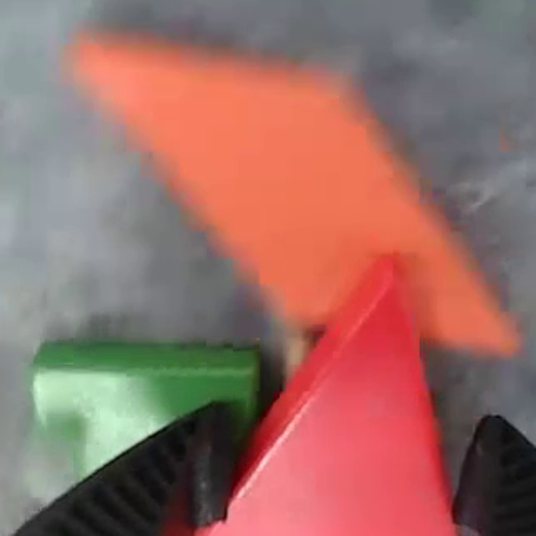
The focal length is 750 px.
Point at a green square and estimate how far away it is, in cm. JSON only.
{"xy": [105, 395], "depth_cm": 11.7}
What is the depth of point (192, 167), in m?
0.101
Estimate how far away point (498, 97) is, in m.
0.099
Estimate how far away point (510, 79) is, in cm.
9.8
